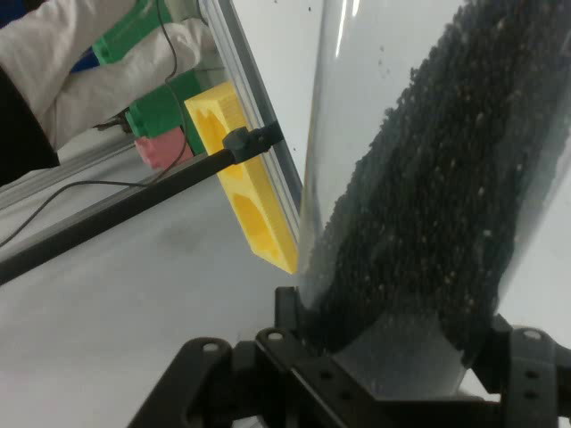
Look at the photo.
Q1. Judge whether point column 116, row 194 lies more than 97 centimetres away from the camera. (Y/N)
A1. Y

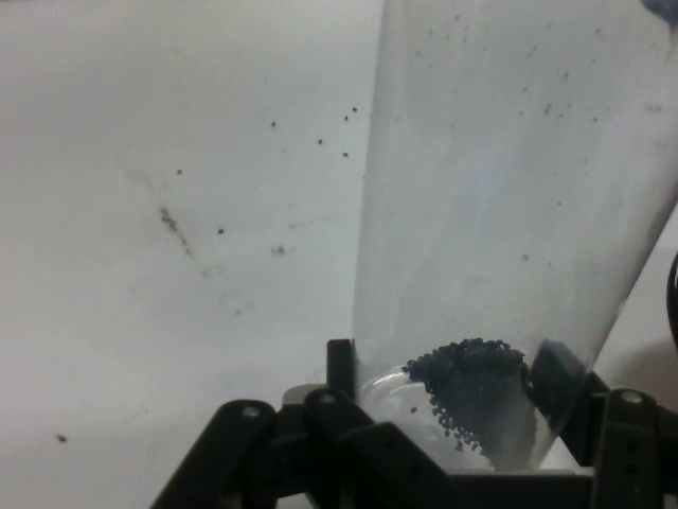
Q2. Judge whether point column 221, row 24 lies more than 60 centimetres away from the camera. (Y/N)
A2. N

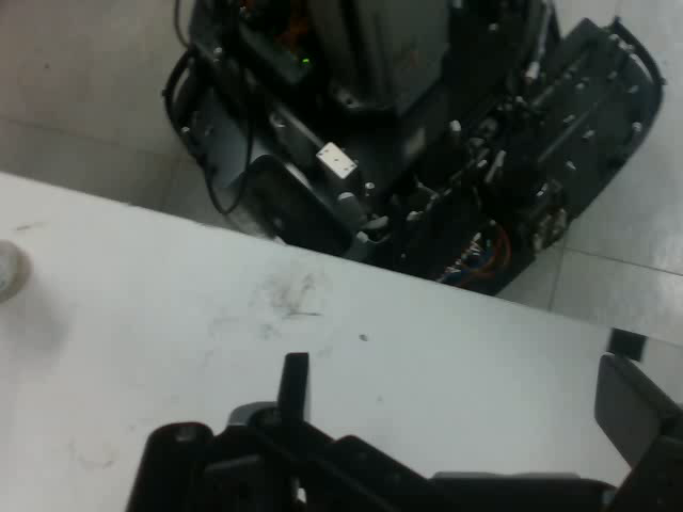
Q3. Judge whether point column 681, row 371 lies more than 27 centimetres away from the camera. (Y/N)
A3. Y

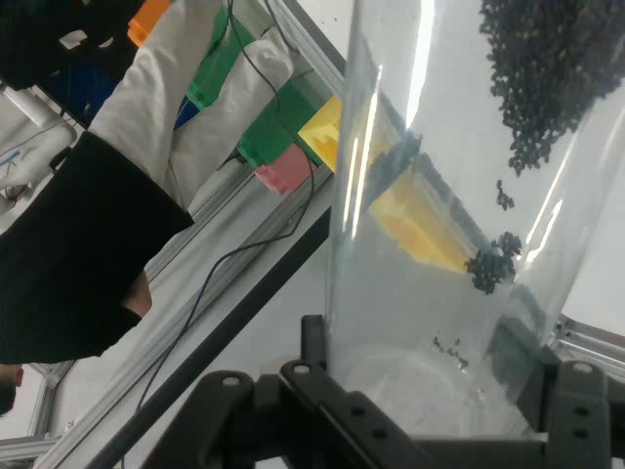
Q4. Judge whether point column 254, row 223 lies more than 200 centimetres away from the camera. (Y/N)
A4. Y

